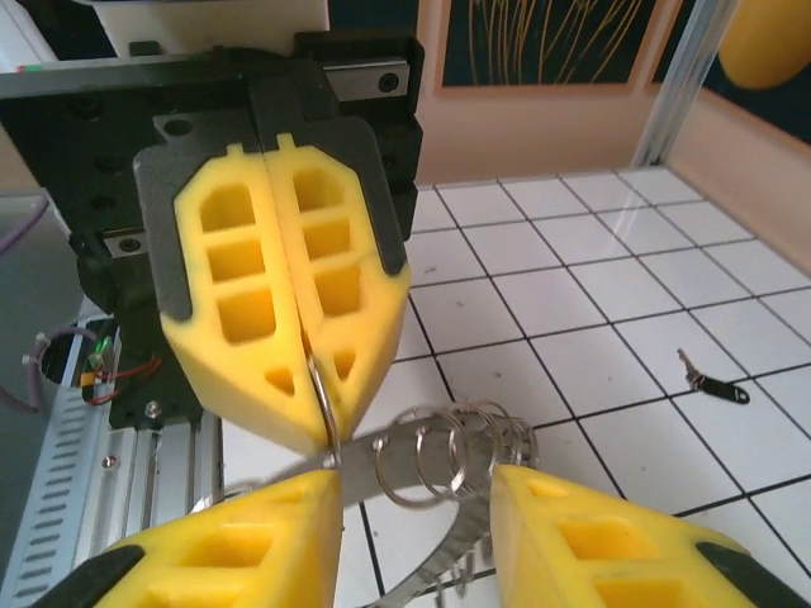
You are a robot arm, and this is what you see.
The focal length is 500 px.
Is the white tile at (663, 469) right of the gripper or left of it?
right
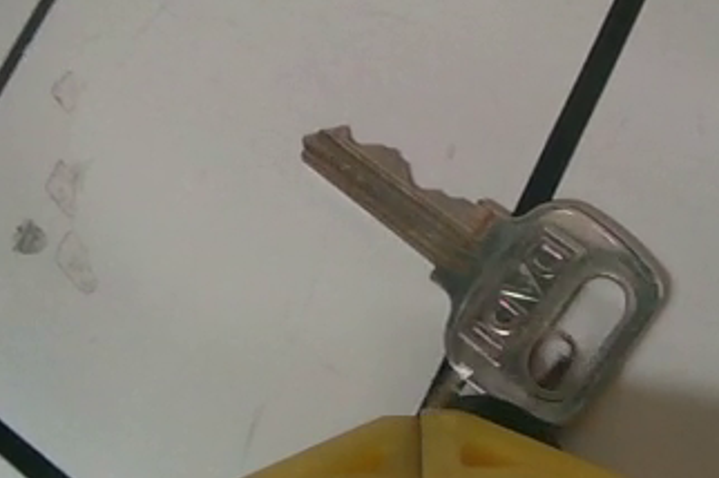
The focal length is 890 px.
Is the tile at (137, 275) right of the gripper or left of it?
left
